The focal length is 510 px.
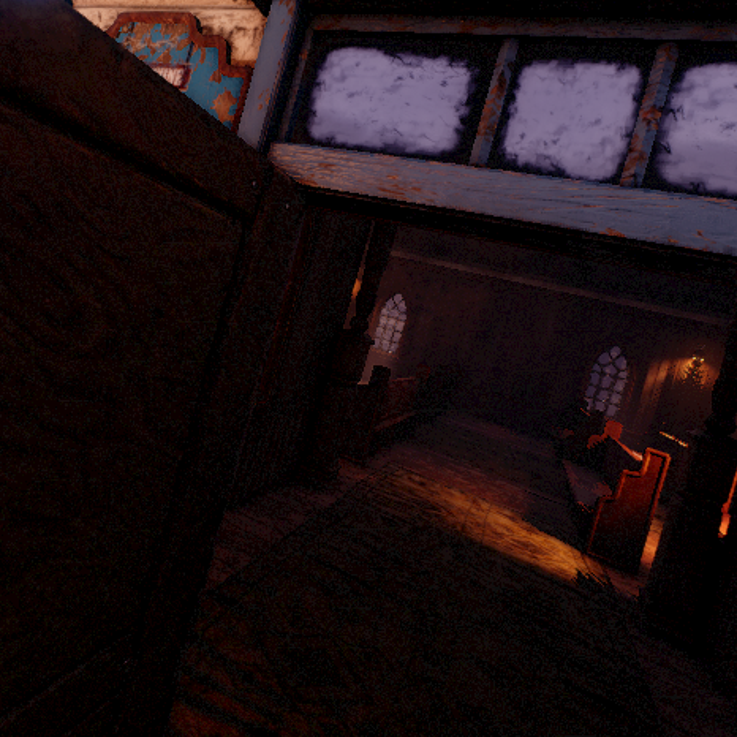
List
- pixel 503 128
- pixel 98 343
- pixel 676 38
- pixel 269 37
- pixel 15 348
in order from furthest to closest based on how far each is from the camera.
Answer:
pixel 503 128 → pixel 269 37 → pixel 676 38 → pixel 98 343 → pixel 15 348

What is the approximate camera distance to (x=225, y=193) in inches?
43.1

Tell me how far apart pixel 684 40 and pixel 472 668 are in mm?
3298

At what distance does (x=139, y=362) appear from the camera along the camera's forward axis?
1007mm

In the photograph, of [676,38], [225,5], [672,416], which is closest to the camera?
[676,38]

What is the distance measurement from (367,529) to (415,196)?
3981 millimetres

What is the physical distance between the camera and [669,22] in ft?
3.79

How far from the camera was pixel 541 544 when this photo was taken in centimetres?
585

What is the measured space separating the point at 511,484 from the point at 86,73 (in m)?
8.30

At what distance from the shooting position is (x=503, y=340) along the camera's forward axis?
48.7 feet

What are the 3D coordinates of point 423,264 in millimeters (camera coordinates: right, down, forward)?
(1592, -3197, 15337)

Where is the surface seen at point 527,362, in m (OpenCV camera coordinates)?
(4.32, -0.24, 14.67)

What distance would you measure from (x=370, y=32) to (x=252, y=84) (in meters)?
0.37

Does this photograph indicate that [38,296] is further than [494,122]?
No

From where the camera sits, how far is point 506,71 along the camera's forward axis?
4.17 feet

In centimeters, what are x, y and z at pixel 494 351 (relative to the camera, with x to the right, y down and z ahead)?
(350, -56, 1491)

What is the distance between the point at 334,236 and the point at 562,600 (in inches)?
147

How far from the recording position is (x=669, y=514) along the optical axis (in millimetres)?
4830

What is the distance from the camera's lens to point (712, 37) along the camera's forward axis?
1135 millimetres

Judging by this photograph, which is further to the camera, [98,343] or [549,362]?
[549,362]

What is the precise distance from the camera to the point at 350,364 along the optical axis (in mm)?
5441

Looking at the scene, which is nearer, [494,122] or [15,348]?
[15,348]

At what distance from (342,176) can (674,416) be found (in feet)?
48.0
